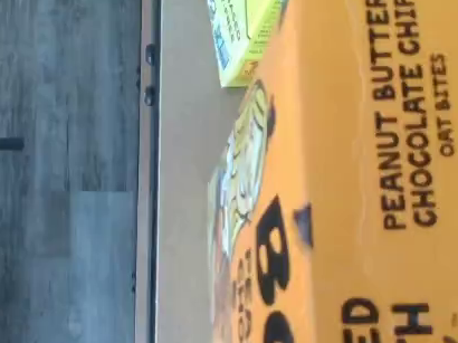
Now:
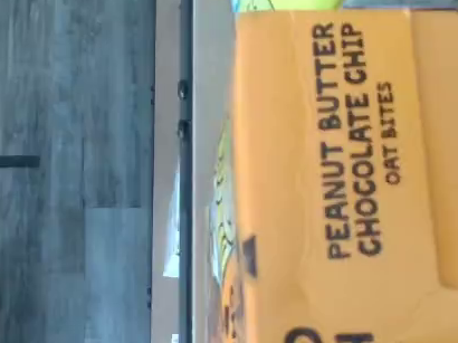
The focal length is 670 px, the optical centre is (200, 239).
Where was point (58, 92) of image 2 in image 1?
[43, 73]
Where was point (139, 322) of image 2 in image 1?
[123, 306]
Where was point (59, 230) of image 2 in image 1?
[43, 214]
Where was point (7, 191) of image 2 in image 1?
out of view
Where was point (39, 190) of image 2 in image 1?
[23, 173]
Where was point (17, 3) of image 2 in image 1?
out of view
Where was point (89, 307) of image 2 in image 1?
[74, 292]
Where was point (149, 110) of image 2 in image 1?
[135, 92]
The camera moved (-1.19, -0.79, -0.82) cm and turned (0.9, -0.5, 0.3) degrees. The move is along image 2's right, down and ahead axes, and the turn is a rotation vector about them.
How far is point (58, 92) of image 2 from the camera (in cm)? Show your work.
Same point in image 1: (43, 73)
Lens distortion: small
With the camera's turn undone = (43, 73) rotated by (-0.9, 0.5, -0.3) degrees = (49, 85)
Shift in x = 49 - 58 = -9 px, too small to triangulate
Estimated depth ≈ 104.7 cm
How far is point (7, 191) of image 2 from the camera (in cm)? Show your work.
Same point in image 1: out of view, so can't triangulate
Estimated depth ≈ 100.6 cm
